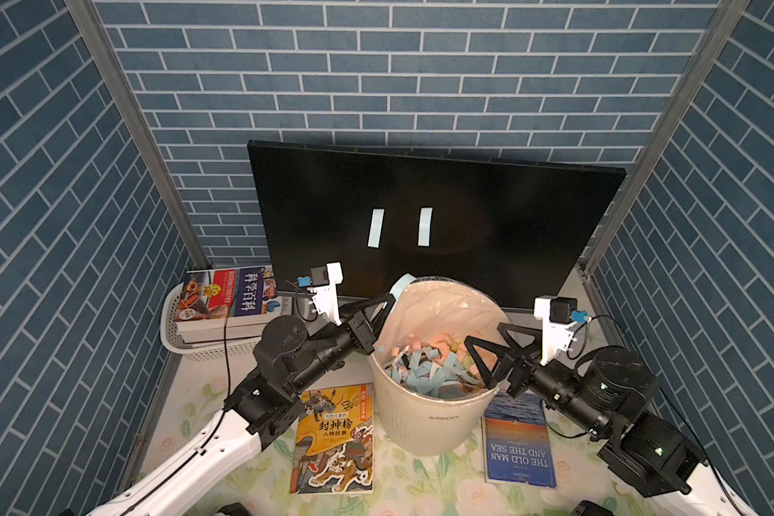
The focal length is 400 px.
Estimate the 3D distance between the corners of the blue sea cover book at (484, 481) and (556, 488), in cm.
15.1
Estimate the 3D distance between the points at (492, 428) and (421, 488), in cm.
20.4
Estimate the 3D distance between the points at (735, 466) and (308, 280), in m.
0.863
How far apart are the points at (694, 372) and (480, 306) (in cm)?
50.5
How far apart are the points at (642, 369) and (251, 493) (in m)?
0.738
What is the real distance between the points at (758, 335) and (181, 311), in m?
1.166
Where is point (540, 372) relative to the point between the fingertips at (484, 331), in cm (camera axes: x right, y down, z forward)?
5.7, 4.9, -7.9
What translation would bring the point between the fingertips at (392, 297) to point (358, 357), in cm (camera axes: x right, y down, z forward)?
-5.3, 9.0, -3.5
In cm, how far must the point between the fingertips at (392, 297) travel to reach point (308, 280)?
14.2
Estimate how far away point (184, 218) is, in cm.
110.2
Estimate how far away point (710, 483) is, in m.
0.450
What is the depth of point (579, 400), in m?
0.518
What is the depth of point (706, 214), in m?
0.828
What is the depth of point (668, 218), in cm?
93.9
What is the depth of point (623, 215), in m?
1.105
